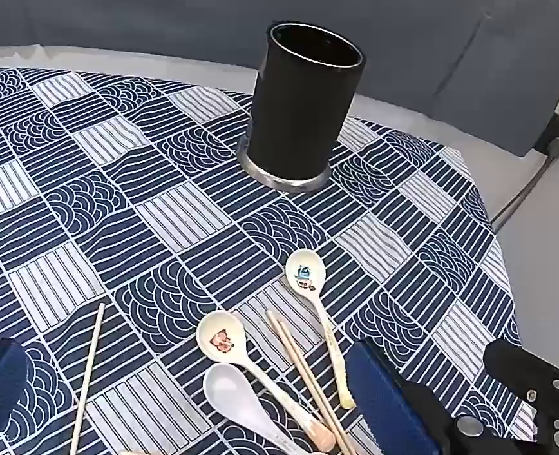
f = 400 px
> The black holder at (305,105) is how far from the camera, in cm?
38.4 cm
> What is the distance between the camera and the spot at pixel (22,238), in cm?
33.5 cm
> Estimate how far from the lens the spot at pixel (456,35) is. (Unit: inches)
20.9 in
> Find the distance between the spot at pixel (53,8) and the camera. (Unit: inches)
19.8 in
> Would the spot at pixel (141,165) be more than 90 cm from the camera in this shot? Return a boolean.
false
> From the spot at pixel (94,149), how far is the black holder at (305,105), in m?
0.252 m
